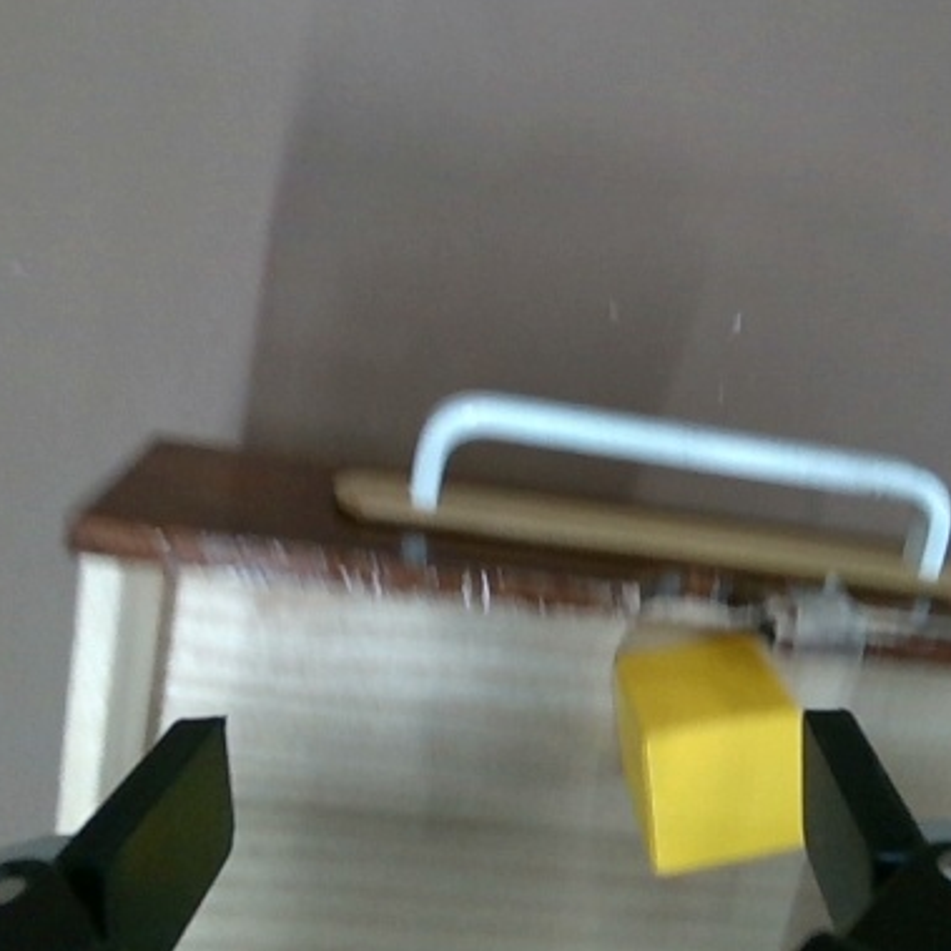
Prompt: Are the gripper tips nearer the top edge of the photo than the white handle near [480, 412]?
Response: no

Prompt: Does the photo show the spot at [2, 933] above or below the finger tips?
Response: below

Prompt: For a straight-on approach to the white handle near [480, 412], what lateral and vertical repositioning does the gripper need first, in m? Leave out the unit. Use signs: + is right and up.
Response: -0.017, +0.037

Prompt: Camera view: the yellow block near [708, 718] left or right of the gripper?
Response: right

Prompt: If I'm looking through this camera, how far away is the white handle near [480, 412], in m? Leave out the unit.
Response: 0.270

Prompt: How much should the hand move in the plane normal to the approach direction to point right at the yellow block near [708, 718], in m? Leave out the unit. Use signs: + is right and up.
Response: +0.048, -0.053

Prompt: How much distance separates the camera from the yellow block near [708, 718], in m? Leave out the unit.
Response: 0.282

